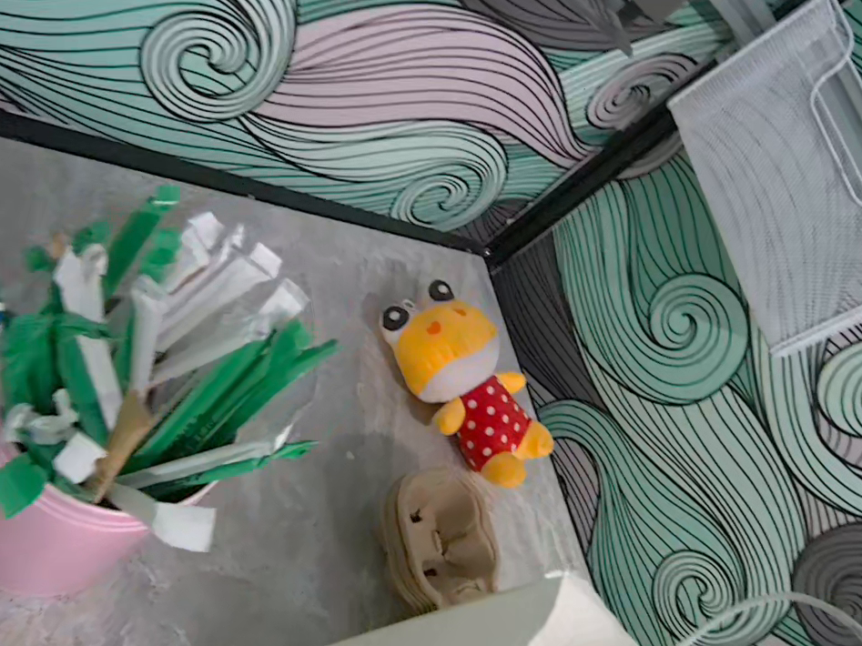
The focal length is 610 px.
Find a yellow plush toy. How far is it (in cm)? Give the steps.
Position in the image: (442, 341)
Opposite edges: (424, 309), (523, 479)
Apparent span = √((523 - 424)² + (479 - 309)²) = 197 px
Physical span ≈ 18.9 cm
Distance from the camera = focal length · physical span / apparent span = 610 · 18.9 / 197 = 58.5 cm
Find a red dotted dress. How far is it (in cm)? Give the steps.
Position in the image: (497, 421)
Opposite edges: (458, 441), (517, 403)
Apparent span = √((517 - 458)² + (441 - 403)²) = 70 px
Physical span ≈ 7.2 cm
Distance from the camera = focal length · physical span / apparent span = 610 · 7.2 / 70 = 62.7 cm
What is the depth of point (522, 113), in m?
0.68
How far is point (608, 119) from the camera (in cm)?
73.5
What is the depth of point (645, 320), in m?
0.76
